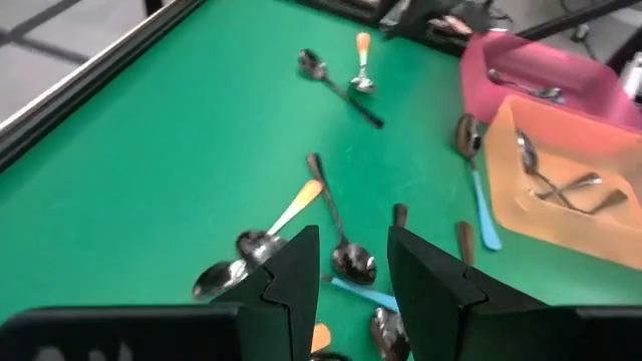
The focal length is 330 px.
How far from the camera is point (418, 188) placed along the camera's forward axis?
391 millimetres

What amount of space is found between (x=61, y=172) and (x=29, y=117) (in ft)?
0.230

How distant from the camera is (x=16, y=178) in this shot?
0.291 meters

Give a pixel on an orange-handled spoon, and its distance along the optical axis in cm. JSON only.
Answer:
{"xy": [292, 213], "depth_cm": 33.2}

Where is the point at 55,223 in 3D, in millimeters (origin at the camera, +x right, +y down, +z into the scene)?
(-230, 34, 275)

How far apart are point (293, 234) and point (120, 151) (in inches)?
7.78

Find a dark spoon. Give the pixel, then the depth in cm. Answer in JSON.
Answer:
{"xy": [354, 264], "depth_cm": 29.7}

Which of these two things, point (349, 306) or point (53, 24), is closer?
point (349, 306)

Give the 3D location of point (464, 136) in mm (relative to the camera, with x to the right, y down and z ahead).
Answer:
(192, -64, 443)

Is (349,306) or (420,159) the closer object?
(349,306)

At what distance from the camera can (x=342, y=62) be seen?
515mm

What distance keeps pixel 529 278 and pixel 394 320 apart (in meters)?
0.172

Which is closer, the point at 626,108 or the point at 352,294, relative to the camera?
the point at 352,294

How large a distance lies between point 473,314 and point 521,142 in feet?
1.545

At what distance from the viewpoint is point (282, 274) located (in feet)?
0.231

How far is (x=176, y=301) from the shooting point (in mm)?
260

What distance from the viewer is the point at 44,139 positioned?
32.0 cm

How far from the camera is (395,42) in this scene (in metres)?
0.591

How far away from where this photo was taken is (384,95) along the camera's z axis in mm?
487
